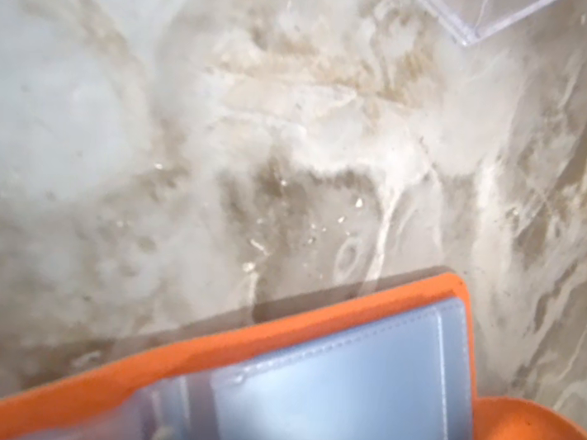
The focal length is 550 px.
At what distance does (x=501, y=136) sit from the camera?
135 mm

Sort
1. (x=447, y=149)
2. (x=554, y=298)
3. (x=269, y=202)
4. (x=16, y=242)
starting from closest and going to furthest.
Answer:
(x=16, y=242) → (x=269, y=202) → (x=447, y=149) → (x=554, y=298)

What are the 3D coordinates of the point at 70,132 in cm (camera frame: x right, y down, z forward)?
(-3.1, -1.1, 8.6)

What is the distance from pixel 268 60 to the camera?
102 millimetres

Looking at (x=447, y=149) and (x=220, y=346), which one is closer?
(x=220, y=346)

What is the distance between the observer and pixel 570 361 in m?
0.150

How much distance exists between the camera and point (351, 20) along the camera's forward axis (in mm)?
112

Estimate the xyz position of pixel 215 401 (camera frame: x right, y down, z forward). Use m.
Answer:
(-0.012, 0.028, 0.088)

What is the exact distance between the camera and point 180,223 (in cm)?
9.3

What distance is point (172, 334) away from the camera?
0.300ft

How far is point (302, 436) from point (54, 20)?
7.1 cm

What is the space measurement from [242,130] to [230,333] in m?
0.032

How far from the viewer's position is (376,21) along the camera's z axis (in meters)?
0.115

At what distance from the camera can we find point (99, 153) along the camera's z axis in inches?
3.44

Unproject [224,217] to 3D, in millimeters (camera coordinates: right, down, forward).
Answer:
(-11, 0, 97)

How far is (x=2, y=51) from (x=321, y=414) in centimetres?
7.1

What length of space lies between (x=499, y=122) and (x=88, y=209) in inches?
3.75

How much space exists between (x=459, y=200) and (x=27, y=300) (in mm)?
89

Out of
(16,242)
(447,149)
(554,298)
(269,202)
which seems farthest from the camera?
(554,298)

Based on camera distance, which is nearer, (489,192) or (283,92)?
(283,92)

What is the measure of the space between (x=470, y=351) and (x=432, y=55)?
0.203ft

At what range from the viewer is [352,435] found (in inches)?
4.00

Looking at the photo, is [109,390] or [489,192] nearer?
[109,390]
